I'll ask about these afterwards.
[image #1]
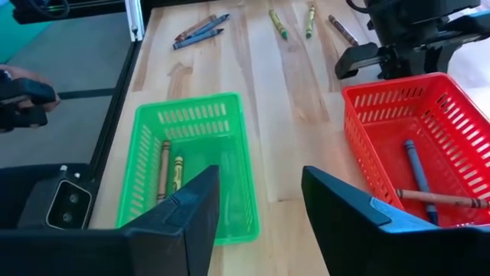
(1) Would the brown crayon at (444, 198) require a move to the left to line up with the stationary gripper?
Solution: Yes
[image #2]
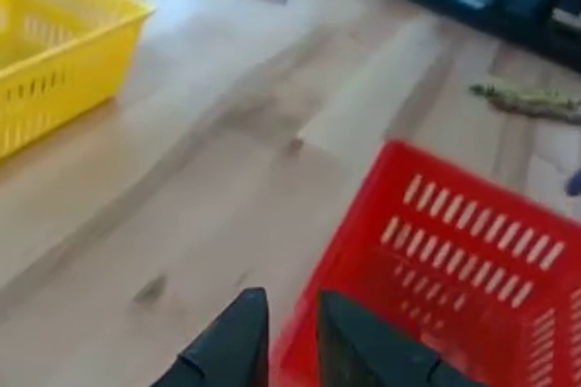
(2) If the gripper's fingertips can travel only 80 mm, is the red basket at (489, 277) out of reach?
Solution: Yes
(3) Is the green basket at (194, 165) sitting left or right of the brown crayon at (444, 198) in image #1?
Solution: left
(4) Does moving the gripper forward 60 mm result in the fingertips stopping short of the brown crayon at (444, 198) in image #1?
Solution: Yes
